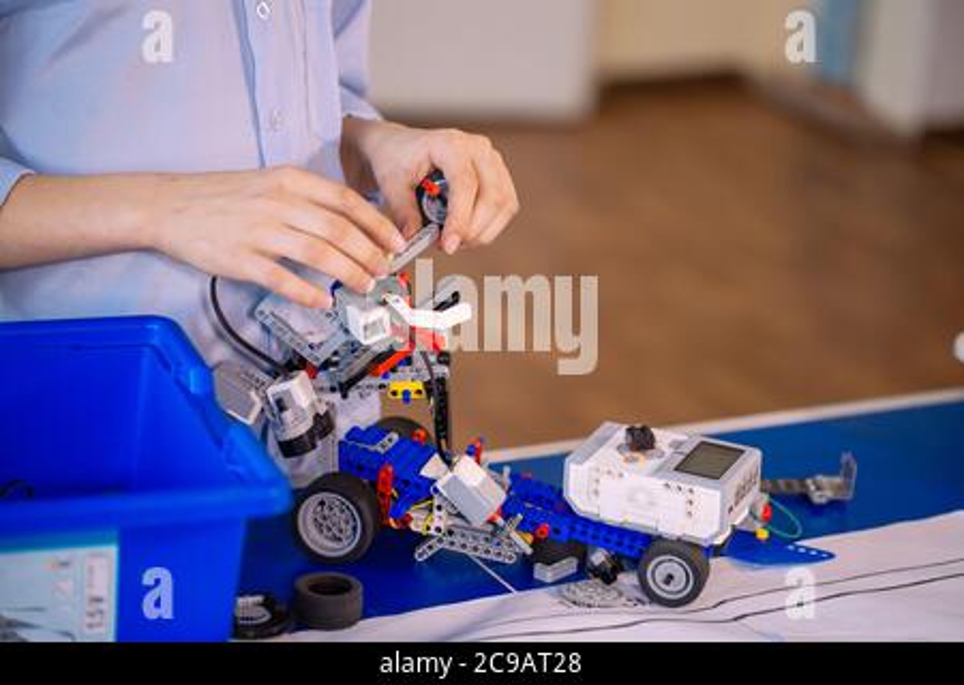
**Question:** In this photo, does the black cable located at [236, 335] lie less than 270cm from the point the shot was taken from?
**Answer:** yes

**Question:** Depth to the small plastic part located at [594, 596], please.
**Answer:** It's 146cm away.

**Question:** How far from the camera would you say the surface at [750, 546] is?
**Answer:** 152cm.

